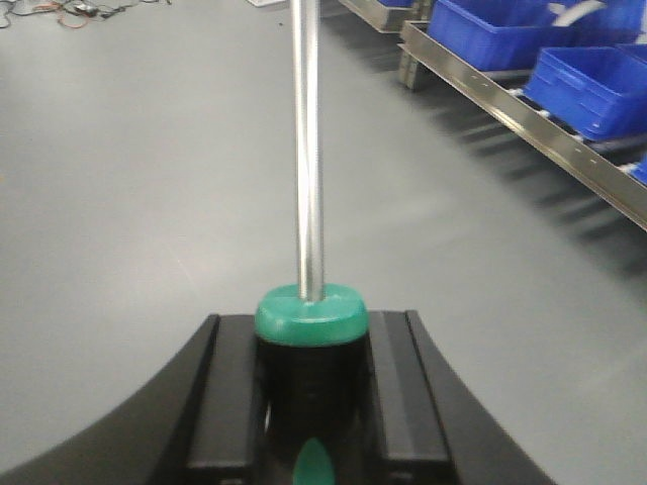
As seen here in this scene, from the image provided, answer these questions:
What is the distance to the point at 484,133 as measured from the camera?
6.927 feet

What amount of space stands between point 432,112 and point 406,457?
2244mm

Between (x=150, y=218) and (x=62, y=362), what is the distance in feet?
1.715

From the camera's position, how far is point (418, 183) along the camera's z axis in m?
1.845

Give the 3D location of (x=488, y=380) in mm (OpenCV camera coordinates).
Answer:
(454, 418, 1298)

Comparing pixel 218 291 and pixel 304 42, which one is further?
pixel 218 291

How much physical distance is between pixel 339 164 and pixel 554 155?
2.397ft

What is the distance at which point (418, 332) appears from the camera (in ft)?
0.353

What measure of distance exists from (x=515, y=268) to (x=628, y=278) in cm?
35.9

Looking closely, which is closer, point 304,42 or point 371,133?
point 304,42

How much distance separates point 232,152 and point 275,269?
23.59 inches

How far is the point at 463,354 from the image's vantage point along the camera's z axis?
1.347 metres

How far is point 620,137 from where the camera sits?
1.562 m

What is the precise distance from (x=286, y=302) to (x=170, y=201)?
1638 millimetres

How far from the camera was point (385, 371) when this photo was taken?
0.310 feet

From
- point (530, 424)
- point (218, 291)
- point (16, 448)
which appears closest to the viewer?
point (16, 448)

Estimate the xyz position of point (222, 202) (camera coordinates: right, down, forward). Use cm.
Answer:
(-30.6, -5.7, 168.8)

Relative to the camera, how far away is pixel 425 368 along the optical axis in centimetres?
9.6

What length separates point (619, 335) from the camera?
1429 mm

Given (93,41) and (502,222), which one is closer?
(502,222)

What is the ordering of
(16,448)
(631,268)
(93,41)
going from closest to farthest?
1. (16,448)
2. (631,268)
3. (93,41)

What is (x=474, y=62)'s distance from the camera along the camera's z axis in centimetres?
176.7

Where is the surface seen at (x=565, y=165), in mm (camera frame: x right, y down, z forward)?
(757, -163, 1506)
